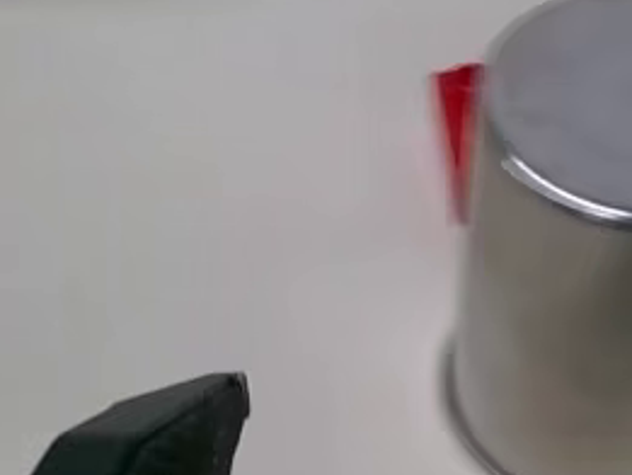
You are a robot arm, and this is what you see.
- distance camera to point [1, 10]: 28.0 cm
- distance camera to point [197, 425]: 8.8 cm
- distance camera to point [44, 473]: 7.6 cm
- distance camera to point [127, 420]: 8.5 cm
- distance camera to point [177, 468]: 8.3 cm
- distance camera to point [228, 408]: 9.9 cm
